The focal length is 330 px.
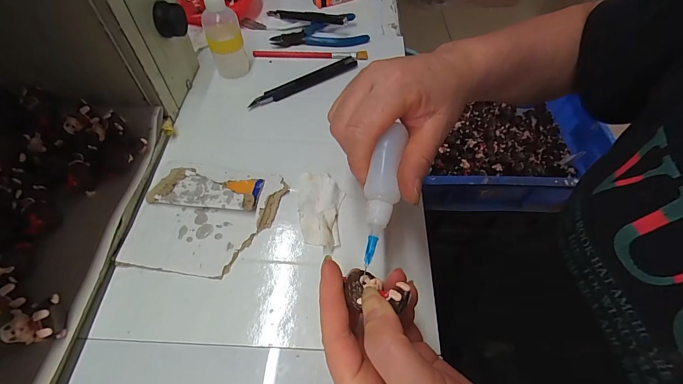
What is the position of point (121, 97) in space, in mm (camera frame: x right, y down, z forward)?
(-211, -91, 317)

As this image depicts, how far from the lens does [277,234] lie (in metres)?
0.282

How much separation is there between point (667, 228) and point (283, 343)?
9.31 inches

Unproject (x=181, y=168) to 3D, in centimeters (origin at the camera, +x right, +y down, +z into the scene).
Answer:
(-15.0, -2.2, 31.0)

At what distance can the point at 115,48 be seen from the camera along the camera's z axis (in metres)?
0.274

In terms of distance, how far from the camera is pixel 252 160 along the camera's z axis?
323 mm

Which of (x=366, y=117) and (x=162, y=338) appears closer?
(x=366, y=117)

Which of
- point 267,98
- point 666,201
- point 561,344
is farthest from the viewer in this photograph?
point 267,98

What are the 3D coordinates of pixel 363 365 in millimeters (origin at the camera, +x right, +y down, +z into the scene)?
(12, 97, 184)

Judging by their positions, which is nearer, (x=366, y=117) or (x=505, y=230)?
(x=366, y=117)

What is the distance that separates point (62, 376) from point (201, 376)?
0.289 feet

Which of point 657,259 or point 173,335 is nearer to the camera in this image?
point 657,259

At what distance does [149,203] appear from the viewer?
0.290m

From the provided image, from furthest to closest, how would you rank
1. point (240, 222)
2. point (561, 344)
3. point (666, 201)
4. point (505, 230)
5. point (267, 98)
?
point (505, 230) > point (267, 98) > point (240, 222) > point (561, 344) > point (666, 201)

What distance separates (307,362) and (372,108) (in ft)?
0.583

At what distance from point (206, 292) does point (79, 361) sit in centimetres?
8.9

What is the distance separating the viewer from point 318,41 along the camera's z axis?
16.87 inches

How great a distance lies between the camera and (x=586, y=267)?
20.3 centimetres

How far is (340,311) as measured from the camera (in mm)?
193

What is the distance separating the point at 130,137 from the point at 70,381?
0.194 m

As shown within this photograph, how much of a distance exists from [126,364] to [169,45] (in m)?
0.285

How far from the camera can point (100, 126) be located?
29.6 centimetres

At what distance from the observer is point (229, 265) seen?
26.4 cm
